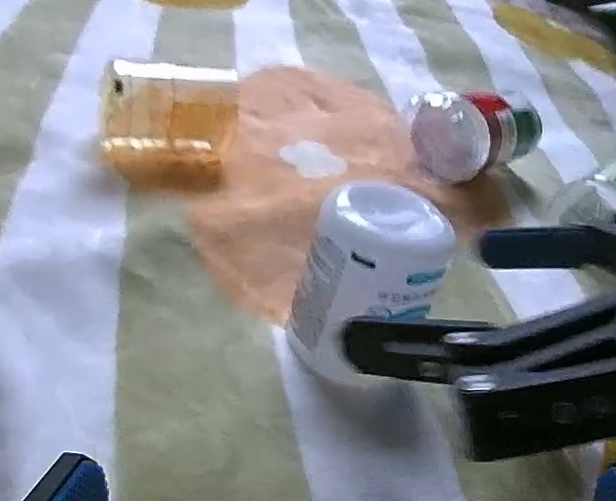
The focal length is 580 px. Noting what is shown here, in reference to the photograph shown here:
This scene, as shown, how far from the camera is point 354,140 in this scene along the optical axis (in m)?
0.42

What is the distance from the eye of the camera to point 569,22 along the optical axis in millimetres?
1015

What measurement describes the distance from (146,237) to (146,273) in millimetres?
23

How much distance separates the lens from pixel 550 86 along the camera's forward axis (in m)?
0.61

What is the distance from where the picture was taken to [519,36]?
2.203 feet

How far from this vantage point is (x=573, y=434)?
12.5 cm

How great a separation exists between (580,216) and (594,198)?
18 millimetres

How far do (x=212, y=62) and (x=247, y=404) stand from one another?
0.33 m

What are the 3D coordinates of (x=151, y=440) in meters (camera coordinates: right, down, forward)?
(-0.059, 0.069, 0.202)

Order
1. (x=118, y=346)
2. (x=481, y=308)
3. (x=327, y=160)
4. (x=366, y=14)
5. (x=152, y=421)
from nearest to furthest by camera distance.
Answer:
(x=152, y=421) < (x=118, y=346) < (x=481, y=308) < (x=327, y=160) < (x=366, y=14)

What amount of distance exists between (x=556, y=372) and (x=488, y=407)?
1.9 centimetres

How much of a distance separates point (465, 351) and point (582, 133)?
501 mm

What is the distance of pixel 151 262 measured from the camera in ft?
0.90

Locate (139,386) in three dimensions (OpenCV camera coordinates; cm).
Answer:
(-6.8, 5.3, 22.0)

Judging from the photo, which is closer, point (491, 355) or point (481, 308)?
point (491, 355)

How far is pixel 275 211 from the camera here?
1.086 feet

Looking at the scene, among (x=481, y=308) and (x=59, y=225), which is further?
(x=481, y=308)

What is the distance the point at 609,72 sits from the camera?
671 millimetres

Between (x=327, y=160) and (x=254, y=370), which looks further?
(x=327, y=160)

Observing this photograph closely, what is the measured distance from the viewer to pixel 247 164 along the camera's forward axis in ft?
1.22

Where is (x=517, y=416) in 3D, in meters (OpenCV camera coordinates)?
(0.050, 0.039, 0.128)

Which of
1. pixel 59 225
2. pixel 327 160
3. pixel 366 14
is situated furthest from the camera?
pixel 366 14

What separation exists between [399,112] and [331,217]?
0.27 metres
